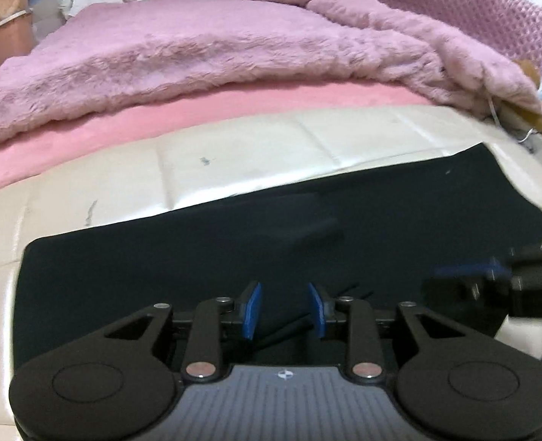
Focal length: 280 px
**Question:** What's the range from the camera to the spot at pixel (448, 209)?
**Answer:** 231 millimeters

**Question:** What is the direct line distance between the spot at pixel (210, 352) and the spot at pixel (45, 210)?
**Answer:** 294 millimeters

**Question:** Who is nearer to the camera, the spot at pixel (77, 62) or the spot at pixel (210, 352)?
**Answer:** the spot at pixel (210, 352)

